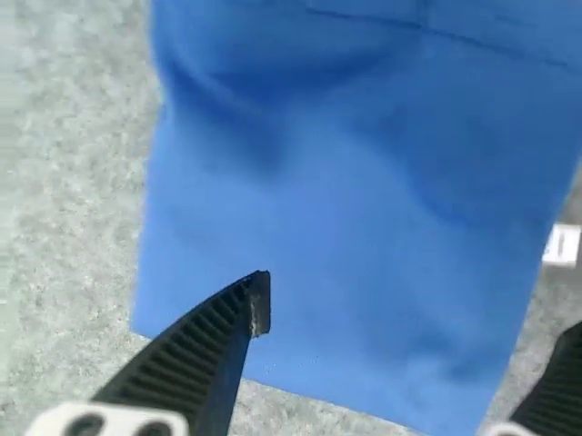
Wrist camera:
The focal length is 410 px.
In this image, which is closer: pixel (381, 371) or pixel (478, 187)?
Pixel (478, 187), by the look of it.
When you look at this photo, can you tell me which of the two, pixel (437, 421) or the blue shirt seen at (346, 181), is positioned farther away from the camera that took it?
Pixel (437, 421), it's more distant.
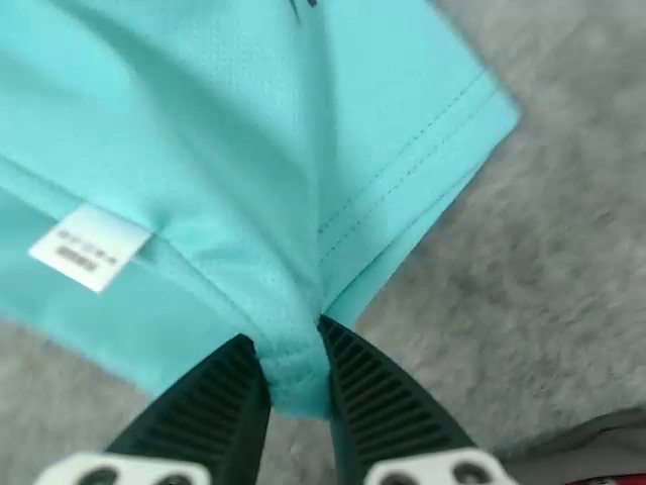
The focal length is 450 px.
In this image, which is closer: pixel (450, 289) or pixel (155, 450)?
Pixel (155, 450), by the look of it.
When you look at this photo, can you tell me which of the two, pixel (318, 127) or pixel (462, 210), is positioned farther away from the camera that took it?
Pixel (462, 210), it's more distant.
